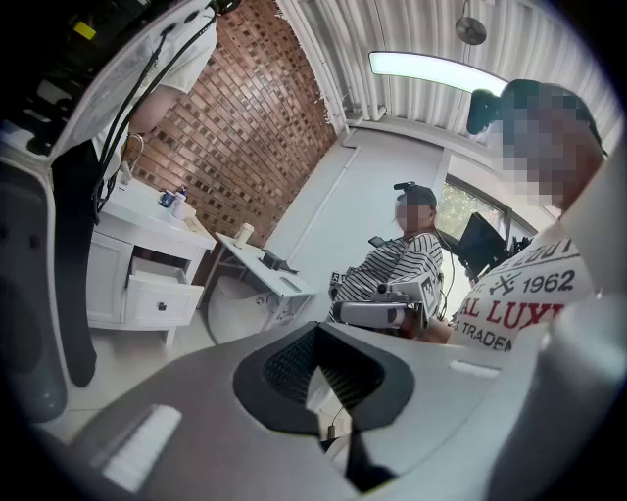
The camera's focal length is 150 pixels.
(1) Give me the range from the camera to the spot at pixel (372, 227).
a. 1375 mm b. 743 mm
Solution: a
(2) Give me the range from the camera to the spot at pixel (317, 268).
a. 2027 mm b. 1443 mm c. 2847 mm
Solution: b
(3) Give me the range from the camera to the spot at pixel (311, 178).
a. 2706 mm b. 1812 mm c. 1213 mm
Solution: b
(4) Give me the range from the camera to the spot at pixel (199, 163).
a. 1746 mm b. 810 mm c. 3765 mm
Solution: b
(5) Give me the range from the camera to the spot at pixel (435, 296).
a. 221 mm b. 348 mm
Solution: a
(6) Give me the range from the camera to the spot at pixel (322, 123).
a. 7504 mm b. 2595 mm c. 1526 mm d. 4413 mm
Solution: c
